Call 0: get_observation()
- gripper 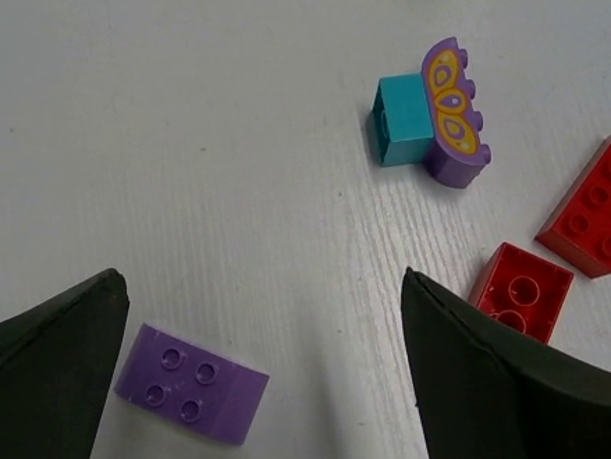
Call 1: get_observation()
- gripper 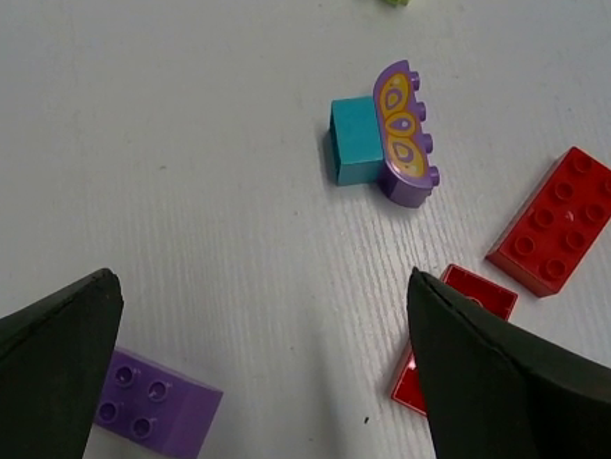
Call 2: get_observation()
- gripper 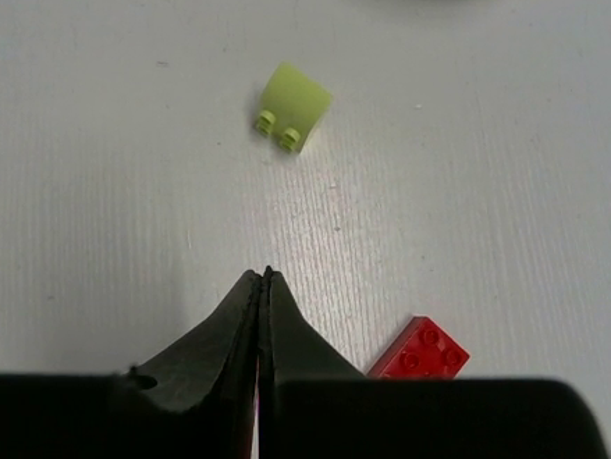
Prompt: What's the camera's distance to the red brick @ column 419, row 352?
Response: Roughly 28.6 cm.

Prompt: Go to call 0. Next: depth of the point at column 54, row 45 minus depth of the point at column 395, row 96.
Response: 4.6 cm.

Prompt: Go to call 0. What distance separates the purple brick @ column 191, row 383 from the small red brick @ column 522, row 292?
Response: Straight line: 14.5 cm.

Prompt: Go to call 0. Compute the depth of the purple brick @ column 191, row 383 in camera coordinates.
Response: Approximately 22.7 cm.

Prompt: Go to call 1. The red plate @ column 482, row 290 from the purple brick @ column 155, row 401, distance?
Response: That's roughly 14.8 cm.

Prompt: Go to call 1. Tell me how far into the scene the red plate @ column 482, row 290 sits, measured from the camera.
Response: Approximately 23.8 cm.

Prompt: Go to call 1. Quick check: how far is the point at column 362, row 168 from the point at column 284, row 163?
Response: Roughly 4.5 cm in a straight line.

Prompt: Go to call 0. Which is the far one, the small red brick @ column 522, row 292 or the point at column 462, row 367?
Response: That would be the small red brick @ column 522, row 292.

